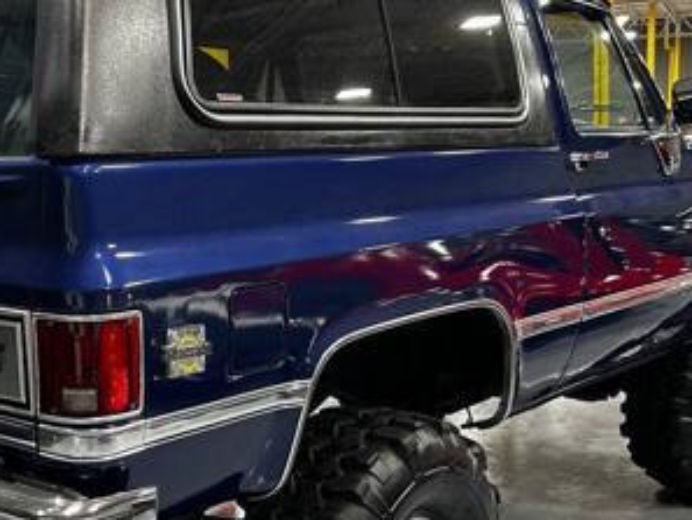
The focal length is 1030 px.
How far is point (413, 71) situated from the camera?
283 centimetres

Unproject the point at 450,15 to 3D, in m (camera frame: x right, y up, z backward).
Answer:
(0.29, 0.69, -3.02)

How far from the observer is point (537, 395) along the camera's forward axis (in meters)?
3.18

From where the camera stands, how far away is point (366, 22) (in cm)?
273

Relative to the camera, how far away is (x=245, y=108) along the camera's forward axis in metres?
2.24

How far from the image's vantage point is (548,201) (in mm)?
3124

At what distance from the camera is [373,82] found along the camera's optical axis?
269 cm

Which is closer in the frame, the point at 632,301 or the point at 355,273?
the point at 355,273

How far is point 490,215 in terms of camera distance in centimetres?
285

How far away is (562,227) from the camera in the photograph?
317 centimetres

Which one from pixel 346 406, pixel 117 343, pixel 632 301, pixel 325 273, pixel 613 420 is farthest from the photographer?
pixel 613 420

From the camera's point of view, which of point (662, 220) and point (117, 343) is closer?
point (117, 343)

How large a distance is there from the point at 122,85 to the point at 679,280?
2526mm

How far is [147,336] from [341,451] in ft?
2.26

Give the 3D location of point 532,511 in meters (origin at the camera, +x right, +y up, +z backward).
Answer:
(0.78, -1.07, -4.41)

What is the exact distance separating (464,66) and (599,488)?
244cm

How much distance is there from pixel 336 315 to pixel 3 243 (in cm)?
76

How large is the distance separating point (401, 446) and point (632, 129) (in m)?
1.73

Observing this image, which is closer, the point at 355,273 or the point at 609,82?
the point at 355,273

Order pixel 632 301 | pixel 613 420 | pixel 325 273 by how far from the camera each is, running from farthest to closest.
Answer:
pixel 613 420 > pixel 632 301 > pixel 325 273

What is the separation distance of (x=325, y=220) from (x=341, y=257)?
10 cm

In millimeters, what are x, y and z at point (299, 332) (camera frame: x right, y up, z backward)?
(-101, -156, -2214)

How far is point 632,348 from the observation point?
3720mm
